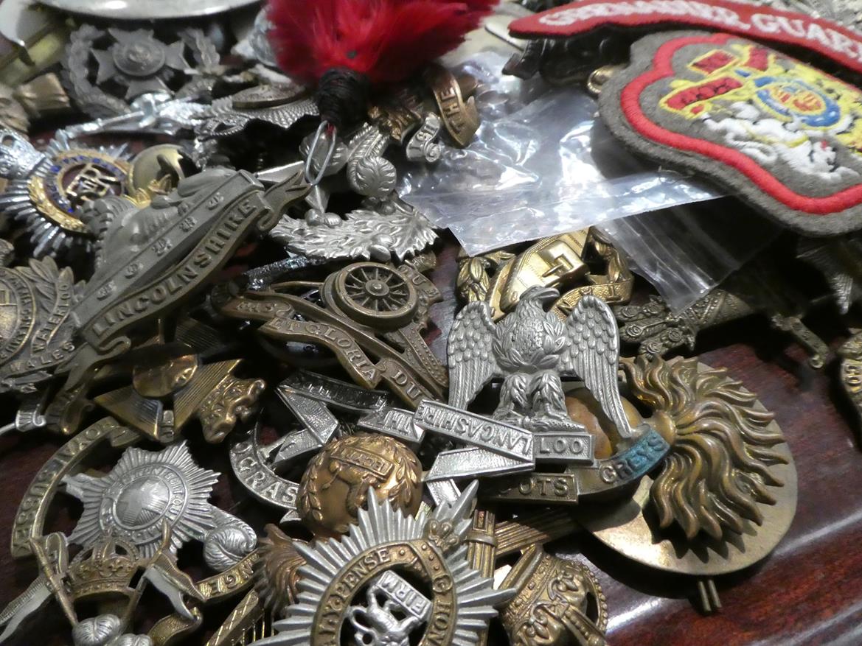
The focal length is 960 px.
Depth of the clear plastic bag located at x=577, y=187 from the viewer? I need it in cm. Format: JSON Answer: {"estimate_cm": 25.5}
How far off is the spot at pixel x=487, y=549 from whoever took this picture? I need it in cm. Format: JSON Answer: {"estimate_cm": 19.1}
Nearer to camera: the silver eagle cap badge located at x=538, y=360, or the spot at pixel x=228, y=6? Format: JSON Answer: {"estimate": "silver eagle cap badge located at x=538, y=360"}
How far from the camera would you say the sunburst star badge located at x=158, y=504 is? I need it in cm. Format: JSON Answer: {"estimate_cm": 20.4}
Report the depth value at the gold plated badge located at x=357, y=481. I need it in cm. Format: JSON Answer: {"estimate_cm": 18.7}
